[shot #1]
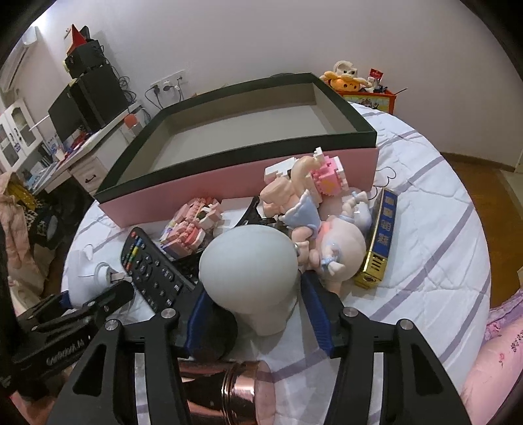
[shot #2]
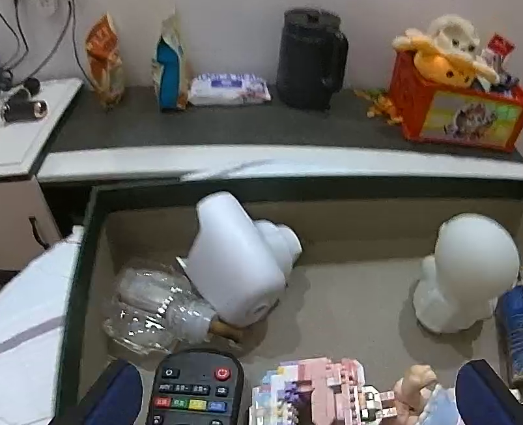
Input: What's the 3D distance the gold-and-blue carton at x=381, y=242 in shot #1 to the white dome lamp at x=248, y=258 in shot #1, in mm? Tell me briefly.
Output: Best guess: 89 mm.
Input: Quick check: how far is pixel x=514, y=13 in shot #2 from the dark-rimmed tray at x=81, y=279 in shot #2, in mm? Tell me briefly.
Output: The distance is about 1191 mm.
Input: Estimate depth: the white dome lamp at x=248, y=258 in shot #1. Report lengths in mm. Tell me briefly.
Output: Somewhere near 82 mm.
